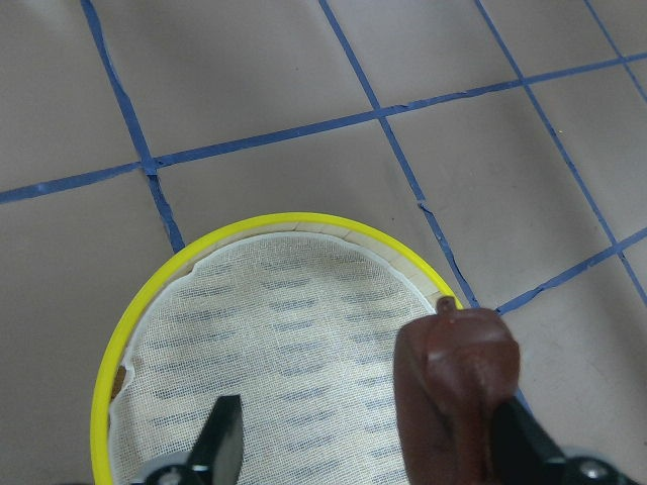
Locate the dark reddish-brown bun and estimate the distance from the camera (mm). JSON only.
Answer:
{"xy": [455, 384], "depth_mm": 146}

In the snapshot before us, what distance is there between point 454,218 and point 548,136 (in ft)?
0.68

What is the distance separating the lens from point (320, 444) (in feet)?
0.91

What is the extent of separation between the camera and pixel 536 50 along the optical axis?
636 mm

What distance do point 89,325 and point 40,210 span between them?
94 millimetres

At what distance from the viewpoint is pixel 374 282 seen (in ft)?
1.03

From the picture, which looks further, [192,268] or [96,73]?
[96,73]

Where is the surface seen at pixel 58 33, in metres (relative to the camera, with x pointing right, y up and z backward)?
(-0.225, 0.177, -0.392)

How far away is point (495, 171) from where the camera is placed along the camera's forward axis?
1.746ft

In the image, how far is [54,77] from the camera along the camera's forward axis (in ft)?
1.25

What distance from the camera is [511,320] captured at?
18.59 inches

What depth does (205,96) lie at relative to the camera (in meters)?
0.42

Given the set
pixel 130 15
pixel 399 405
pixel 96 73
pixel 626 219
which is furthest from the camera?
pixel 626 219

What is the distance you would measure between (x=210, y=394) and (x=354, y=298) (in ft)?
0.35

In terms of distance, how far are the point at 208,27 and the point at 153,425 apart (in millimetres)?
366

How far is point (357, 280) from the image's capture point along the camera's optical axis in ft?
1.03

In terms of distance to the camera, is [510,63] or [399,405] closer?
[399,405]

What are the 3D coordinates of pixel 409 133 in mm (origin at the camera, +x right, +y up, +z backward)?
(90, 118, -502)
